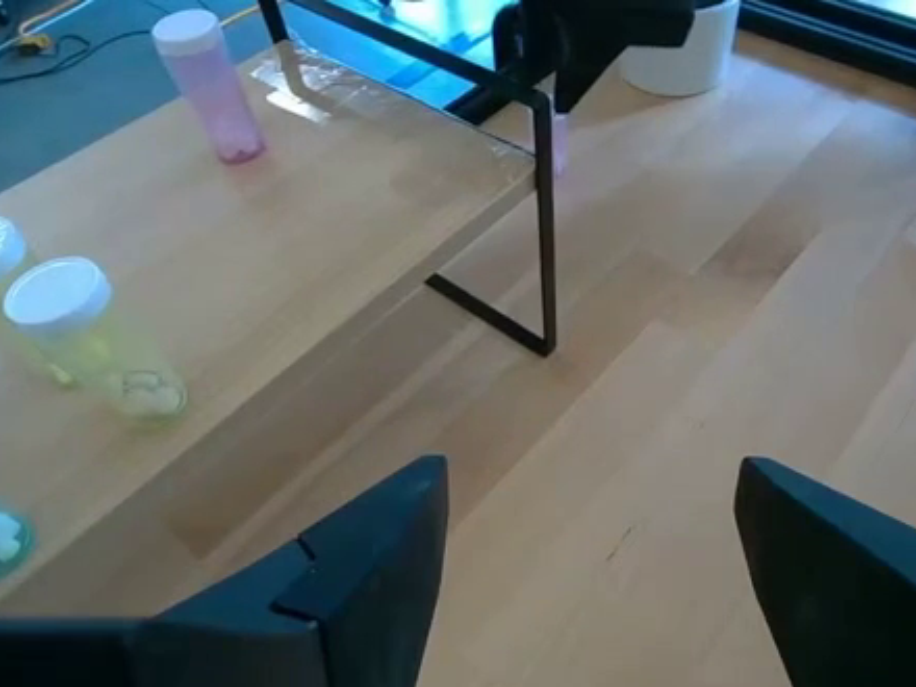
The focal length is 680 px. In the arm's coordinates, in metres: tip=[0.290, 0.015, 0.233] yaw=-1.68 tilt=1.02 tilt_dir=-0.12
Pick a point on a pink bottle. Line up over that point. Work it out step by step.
Pink bottle: pixel (186, 32)
Where the gripper would land: below the picture
Error right in the picture ≈ -0.154 m
Error up in the picture ≈ 0.238 m
Picture right, in the arm's axes = (cos(yaw), sin(yaw)) = (cos(-1.68), sin(-1.68)) = (-0.109, -0.994)
Picture up, in the arm's axes = (-sin(yaw), cos(yaw)) = (0.994, -0.109)
Move = error right × picture right + error up × picture up = -0.154 × (-0.109, -0.994) + 0.238 × (0.994, -0.109) = (0.253, 0.127) m
Goal = tip + move = (0.290, 0.015) + (0.253, 0.127) = (0.543, 0.142) m
Length of the move = √(0.253² + 0.127²) = 0.283 m
Lined up before moving (within 0.02 m)? 0.283 ≥ 0.02, so no
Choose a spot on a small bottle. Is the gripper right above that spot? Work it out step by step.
Small bottle: pixel (57, 300)
Where the gripper would land: below the picture
Error right in the picture ≈ -0.145 m
Error up in the picture ≈ 0.086 m
Picture right, in the arm's axes = (cos(yaw), sin(yaw)) = (cos(-1.68), sin(-1.68)) = (-0.109, -0.994)
Picture up, in the arm's axes = (-sin(yaw), cos(yaw)) = (0.994, -0.109)
Move = error right × picture right + error up × picture up = -0.145 × (-0.109, -0.994) + 0.086 × (0.994, -0.109) = (0.101, 0.135) m
Goal = tip + move = (0.290, 0.015) + (0.101, 0.135) = (0.391, 0.150) m
Length of the move = √(0.101² + 0.135²) = 0.169 m
Lined up (within 0.02 m)? 0.169 ≥ 0.02, so no
